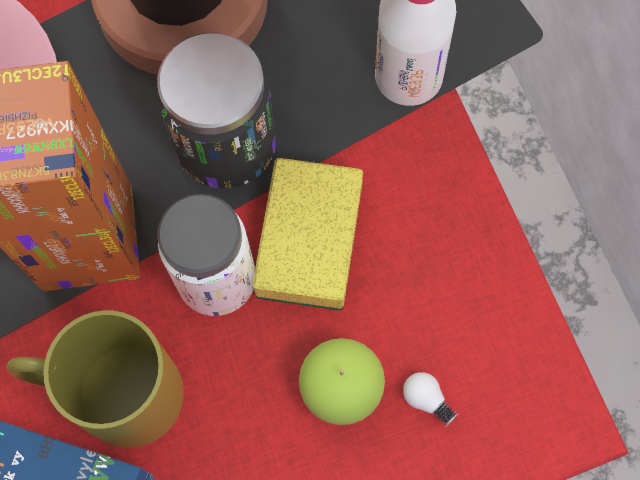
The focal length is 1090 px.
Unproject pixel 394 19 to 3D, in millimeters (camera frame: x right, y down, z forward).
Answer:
(52, -155, 765)

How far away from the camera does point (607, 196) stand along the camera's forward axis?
151.6 centimetres

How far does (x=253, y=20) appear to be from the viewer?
86.0 centimetres

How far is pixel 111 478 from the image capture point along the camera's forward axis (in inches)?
28.42

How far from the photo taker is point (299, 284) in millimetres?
790

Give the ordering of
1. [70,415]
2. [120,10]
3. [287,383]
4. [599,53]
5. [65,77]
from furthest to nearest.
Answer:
[599,53] > [120,10] > [287,383] > [70,415] > [65,77]

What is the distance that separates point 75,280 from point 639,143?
2.640ft

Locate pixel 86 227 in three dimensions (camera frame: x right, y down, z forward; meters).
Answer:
(-0.152, -0.008, 0.706)

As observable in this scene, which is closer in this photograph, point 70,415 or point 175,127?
point 70,415

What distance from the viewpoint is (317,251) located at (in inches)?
31.40

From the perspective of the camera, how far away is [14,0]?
882 millimetres

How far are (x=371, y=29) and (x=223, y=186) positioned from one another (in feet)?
0.599

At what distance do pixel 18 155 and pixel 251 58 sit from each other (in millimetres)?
195

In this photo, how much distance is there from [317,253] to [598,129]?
2.551ft

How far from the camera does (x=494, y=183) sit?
0.848 meters

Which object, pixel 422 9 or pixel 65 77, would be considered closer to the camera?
pixel 65 77

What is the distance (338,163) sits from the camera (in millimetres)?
855
